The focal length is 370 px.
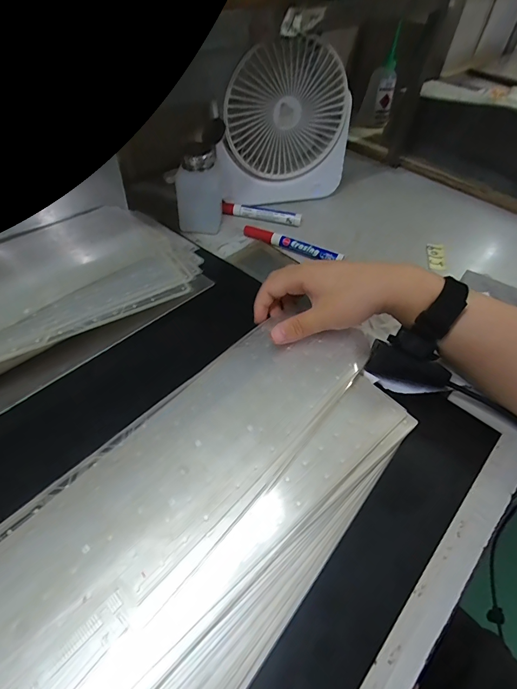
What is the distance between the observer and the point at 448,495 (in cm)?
29.8

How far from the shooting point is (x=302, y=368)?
1.106ft

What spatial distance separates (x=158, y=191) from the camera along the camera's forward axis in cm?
58.8

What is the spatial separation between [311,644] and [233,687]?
0.050 meters

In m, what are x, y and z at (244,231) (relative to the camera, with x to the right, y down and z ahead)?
(-0.020, -0.157, 0.518)

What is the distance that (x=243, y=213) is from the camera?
544 mm

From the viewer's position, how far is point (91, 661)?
0.206 m

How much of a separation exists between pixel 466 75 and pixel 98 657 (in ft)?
5.379

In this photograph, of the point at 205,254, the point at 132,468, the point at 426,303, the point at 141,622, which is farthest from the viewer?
the point at 205,254

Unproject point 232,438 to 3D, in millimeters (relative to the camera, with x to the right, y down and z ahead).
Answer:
(-21, 75, 298)

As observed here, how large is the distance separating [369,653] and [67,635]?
0.177m

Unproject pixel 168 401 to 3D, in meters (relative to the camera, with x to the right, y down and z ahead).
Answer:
(-0.079, 0.050, 0.327)

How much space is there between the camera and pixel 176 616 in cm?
22.1

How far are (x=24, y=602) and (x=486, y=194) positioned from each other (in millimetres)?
802

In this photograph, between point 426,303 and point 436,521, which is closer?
point 436,521

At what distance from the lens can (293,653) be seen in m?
0.222

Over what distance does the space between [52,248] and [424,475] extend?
0.427 metres

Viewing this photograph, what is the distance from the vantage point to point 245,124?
1.669 feet

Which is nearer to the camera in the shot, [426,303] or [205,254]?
[426,303]

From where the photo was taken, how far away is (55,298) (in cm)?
35.0

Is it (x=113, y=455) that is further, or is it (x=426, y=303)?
(x=426, y=303)

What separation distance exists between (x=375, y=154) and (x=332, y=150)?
0.228 meters

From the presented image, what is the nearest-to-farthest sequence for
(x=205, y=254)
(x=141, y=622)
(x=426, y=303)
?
1. (x=141, y=622)
2. (x=426, y=303)
3. (x=205, y=254)
